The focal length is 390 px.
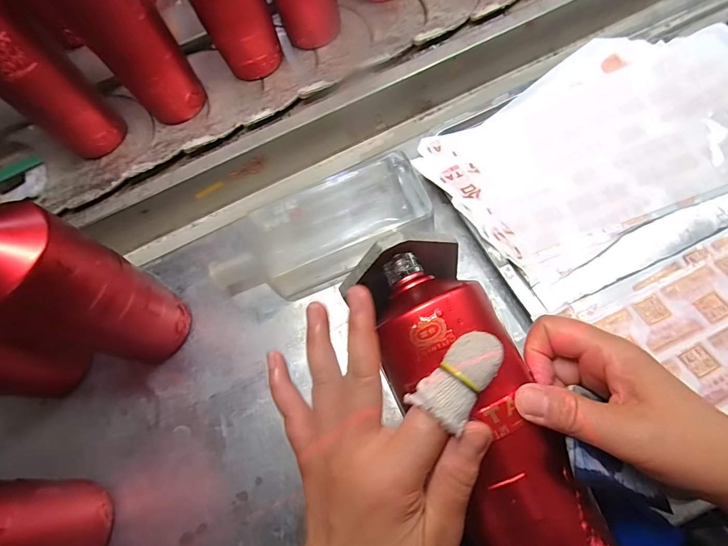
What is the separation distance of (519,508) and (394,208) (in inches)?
10.10

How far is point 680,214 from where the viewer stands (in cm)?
36.7

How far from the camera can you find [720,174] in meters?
0.37

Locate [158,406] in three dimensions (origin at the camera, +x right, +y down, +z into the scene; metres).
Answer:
(-0.203, 0.131, 0.385)

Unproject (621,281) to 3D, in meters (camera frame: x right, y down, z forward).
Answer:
(0.229, 0.008, 0.346)

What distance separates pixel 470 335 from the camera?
213 mm

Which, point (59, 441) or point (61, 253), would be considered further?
point (59, 441)

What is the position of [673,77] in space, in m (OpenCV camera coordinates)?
(0.324, -0.206, 0.409)

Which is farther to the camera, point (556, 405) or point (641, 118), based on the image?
point (641, 118)

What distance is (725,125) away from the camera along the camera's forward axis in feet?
1.24

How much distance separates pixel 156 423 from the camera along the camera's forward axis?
37.7 cm

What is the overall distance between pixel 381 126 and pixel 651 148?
0.968 feet

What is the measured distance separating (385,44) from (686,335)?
44.5 cm

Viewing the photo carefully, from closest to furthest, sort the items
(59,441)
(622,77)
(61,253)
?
1. (61,253)
2. (59,441)
3. (622,77)

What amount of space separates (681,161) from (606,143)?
6.9 centimetres

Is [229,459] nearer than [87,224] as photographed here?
Yes

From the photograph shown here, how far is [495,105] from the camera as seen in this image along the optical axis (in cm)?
43.9

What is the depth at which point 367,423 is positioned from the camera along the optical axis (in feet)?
0.67

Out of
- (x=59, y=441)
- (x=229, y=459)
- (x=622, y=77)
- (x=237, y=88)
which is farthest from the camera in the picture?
(x=237, y=88)

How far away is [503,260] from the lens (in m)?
0.36

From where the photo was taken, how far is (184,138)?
0.49 m

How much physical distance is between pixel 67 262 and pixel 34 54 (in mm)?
295

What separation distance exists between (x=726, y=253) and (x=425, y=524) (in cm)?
35.4
